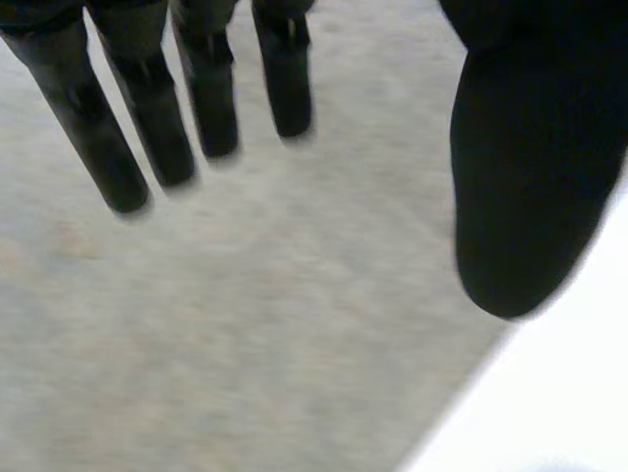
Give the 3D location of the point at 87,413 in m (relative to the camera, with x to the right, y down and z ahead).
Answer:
(-0.222, 0.174, 0.445)

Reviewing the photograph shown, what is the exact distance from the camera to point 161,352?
0.46 metres

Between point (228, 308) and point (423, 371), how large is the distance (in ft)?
0.68

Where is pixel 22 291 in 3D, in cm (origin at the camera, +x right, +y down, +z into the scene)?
(-29.4, 5.6, 46.0)

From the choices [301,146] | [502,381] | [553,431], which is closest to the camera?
[553,431]

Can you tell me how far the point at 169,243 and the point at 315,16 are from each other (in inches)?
11.71

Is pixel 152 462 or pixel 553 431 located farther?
pixel 152 462

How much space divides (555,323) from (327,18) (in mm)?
390

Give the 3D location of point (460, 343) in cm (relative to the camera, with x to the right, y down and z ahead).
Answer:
(14.8, 11.0, 48.7)

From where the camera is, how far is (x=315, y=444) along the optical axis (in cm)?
45.8

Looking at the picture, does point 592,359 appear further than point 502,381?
No

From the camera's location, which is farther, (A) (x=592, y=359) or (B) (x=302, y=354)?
(B) (x=302, y=354)

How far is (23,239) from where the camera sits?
1.538 feet

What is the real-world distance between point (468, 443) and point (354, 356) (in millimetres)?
133

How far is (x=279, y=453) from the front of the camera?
17.85 inches

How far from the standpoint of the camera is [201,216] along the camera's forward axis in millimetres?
488

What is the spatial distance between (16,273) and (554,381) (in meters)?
0.50

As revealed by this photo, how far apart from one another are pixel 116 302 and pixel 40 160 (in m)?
0.17

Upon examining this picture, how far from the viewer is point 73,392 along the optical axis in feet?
1.47

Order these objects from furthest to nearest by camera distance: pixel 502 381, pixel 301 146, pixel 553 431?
pixel 301 146 > pixel 502 381 > pixel 553 431

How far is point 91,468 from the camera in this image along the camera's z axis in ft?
1.43

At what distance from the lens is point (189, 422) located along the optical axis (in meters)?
0.45

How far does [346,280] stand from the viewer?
1.604 ft
